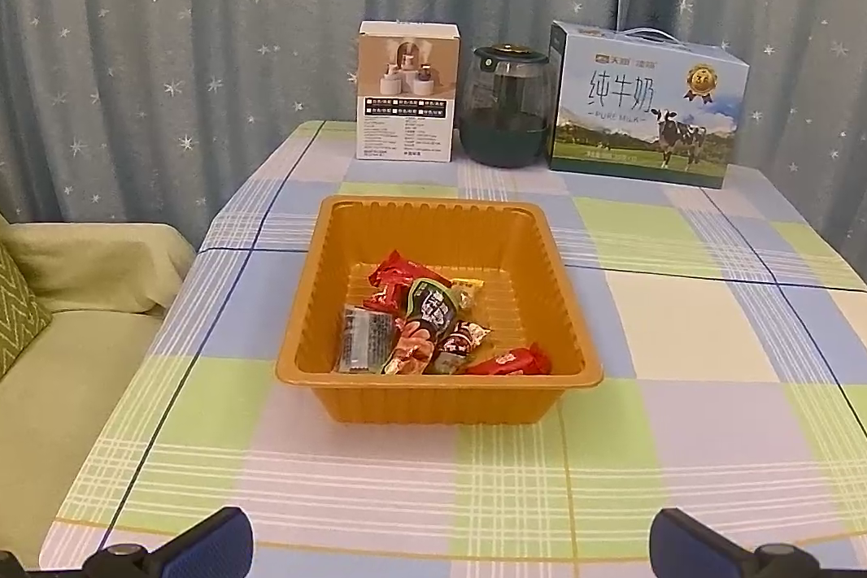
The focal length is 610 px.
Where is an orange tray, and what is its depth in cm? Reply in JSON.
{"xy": [501, 245], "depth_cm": 60.4}
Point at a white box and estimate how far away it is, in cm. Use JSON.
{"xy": [407, 76], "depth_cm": 75.1}
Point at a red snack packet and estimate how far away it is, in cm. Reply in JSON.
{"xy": [529, 359], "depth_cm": 45.8}
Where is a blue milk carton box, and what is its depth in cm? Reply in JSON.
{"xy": [655, 106], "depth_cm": 77.4}
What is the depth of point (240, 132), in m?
1.030
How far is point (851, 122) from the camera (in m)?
0.929
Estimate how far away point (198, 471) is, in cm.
39.5
